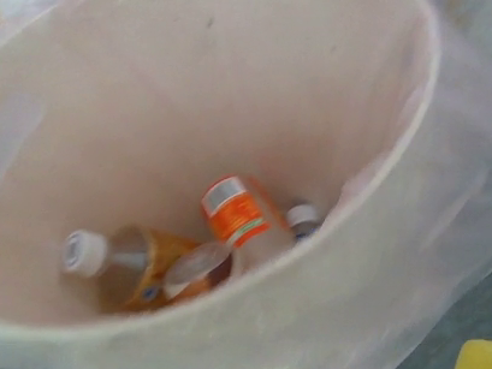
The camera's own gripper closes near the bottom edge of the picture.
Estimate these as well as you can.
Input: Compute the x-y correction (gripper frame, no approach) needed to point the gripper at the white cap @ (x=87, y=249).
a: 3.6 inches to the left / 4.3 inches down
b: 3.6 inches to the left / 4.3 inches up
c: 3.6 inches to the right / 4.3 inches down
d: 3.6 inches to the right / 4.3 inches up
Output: a
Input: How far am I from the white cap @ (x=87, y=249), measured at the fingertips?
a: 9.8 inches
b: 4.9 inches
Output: a
